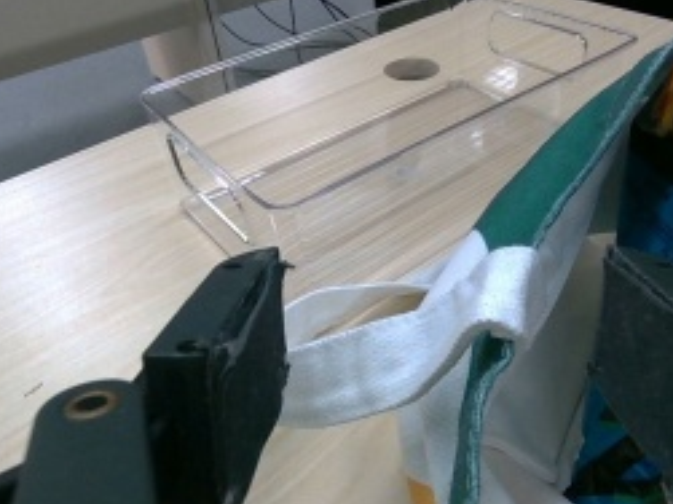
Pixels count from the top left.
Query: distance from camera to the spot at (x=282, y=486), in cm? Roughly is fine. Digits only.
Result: 23
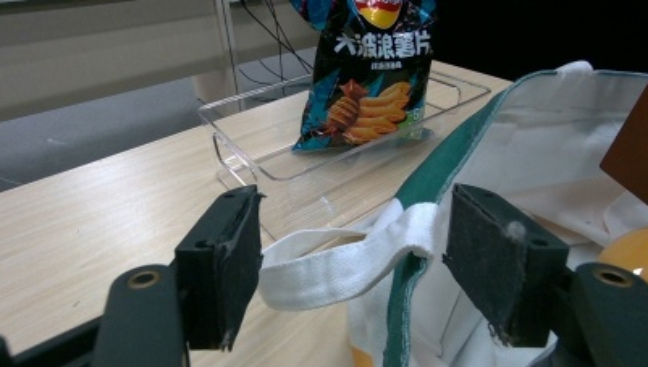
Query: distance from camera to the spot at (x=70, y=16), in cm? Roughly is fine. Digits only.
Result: 115
